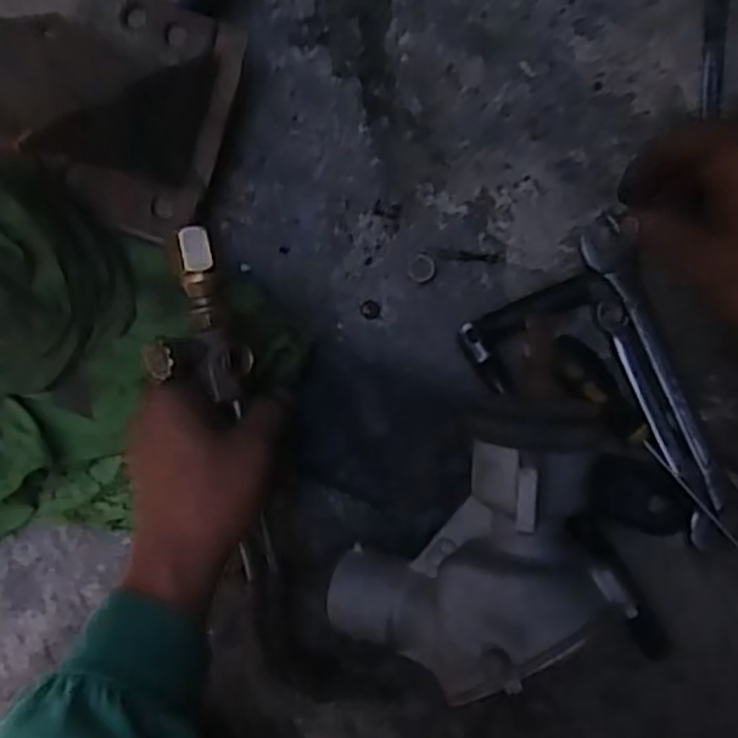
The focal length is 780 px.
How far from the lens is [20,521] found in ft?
1.681

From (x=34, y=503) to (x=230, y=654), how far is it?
0.531ft

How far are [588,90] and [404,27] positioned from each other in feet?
0.385

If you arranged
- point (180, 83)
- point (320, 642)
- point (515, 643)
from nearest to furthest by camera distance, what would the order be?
point (515, 643) < point (180, 83) < point (320, 642)

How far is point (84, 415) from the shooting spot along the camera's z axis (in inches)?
19.25

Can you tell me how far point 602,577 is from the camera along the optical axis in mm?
358

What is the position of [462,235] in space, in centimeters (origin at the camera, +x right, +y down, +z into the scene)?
(5.8, -8.2, 48.2)

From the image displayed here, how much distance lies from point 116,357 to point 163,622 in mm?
201

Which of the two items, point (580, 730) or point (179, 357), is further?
point (580, 730)

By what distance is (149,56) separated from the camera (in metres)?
0.465

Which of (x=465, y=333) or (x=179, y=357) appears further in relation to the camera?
(x=465, y=333)

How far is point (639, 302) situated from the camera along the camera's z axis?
1.524ft

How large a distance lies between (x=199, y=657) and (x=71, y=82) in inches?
12.51

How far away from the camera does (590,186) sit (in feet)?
1.564

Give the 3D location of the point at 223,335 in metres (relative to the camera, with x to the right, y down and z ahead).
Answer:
(-0.077, -0.018, 0.413)

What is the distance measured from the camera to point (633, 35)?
1.471 ft

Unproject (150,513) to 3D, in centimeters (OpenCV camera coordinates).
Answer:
(-10.3, 6.8, 36.8)

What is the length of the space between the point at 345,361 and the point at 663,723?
0.298 metres

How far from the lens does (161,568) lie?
0.347 metres

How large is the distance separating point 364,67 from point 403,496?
0.269 m

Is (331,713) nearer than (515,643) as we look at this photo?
No

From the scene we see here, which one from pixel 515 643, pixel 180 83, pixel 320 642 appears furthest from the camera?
pixel 320 642

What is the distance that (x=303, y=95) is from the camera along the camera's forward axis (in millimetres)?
500
